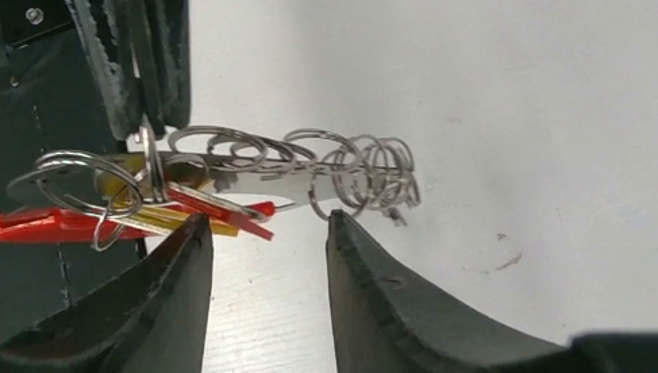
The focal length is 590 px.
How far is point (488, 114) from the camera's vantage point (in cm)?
38.4

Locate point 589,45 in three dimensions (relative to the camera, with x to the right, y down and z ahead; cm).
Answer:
(16.3, -8.9, 37.8)

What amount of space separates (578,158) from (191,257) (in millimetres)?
311

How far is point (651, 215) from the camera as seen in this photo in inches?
14.21

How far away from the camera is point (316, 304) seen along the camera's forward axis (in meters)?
0.39

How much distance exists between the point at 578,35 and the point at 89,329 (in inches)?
14.81

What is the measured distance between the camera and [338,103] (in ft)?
1.32

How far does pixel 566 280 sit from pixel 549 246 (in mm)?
22

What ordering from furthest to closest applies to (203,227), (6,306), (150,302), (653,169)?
(6,306) → (653,169) → (203,227) → (150,302)

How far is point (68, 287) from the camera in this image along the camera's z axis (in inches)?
16.54

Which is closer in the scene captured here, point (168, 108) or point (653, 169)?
point (168, 108)

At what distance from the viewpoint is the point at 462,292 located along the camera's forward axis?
37.3cm

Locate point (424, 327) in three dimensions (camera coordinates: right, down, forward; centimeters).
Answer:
(1.3, 1.9, 8.0)

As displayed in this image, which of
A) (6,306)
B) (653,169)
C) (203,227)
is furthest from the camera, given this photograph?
(6,306)

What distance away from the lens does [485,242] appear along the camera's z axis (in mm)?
374

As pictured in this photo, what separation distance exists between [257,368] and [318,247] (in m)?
0.09

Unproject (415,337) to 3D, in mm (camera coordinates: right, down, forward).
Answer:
(11, 19, 76)

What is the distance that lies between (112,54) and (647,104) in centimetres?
35.8

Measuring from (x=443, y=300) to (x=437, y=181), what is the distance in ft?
0.96

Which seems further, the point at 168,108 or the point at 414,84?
the point at 414,84

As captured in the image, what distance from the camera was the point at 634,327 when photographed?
356mm

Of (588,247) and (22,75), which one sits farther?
(22,75)

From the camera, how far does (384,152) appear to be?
38.6cm
